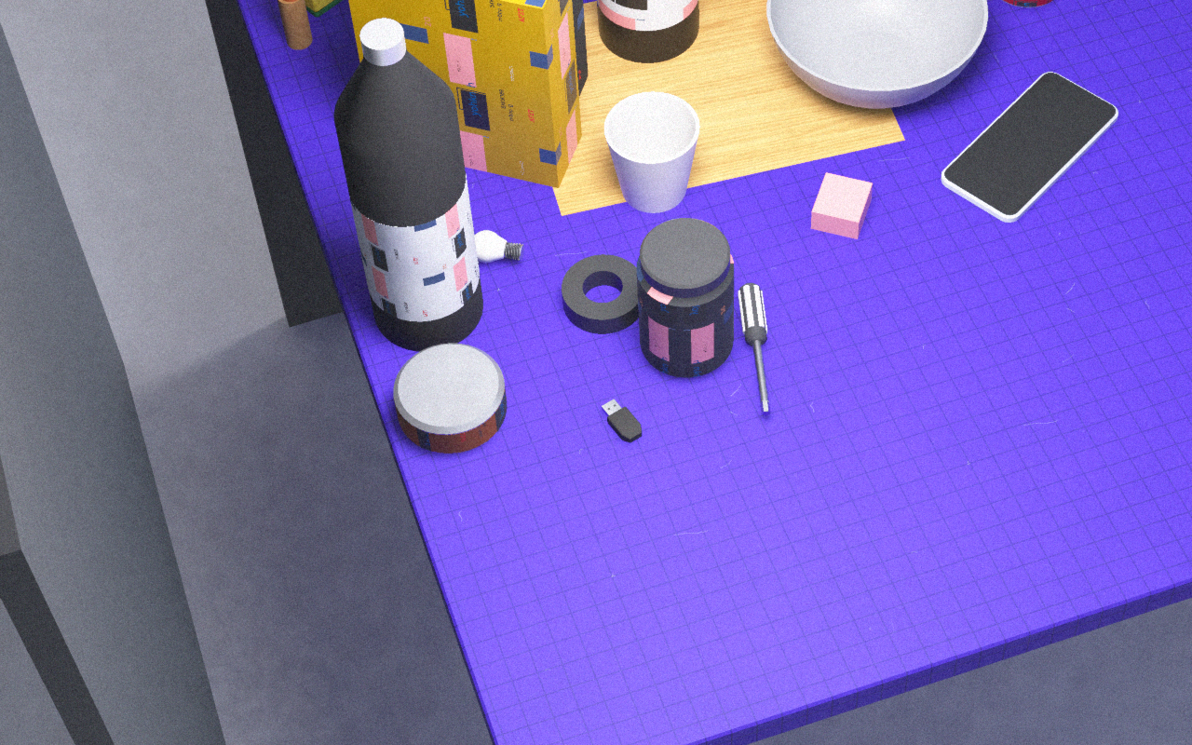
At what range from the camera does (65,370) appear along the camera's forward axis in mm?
1847

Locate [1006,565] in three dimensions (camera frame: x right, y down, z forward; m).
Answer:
(0.299, 0.141, 1.667)

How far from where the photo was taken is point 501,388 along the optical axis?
1.739 m

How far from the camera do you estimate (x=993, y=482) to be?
5.608ft

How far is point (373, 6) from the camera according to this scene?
1.785 m

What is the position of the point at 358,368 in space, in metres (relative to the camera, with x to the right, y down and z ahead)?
(-0.303, -0.005, 2.933)

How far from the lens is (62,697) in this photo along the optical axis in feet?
4.148

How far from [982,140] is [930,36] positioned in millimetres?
121

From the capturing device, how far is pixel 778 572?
167.3 cm

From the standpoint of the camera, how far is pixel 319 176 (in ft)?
6.282

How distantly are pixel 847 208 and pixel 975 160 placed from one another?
12.5 cm

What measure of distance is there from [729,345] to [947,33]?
0.376 meters

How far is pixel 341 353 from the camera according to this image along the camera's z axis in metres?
2.948

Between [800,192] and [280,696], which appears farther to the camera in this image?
[280,696]

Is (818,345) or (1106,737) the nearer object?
(818,345)

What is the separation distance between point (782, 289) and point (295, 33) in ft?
1.622

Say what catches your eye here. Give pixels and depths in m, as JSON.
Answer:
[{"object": "cup", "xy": [654, 140], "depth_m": 1.884}, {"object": "bottle", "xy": [409, 194], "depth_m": 1.648}]

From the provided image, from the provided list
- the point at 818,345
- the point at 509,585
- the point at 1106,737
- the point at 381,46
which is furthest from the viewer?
the point at 1106,737
